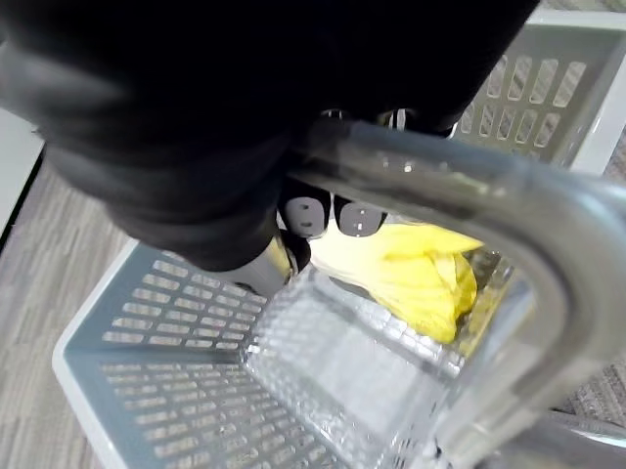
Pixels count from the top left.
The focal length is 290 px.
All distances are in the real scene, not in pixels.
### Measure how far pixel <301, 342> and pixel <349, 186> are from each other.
Approximately 33.9 cm.

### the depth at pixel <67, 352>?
Approximately 25.1 cm.

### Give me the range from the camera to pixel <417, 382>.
Approximately 31.4 cm.

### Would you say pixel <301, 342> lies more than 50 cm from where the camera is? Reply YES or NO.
NO.

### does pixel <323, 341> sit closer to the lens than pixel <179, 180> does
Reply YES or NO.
NO.

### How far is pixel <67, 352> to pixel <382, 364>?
Approximately 30.6 cm.

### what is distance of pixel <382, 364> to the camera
Approximately 33.3 cm.

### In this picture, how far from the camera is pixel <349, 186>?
Approximately 6.7 cm.

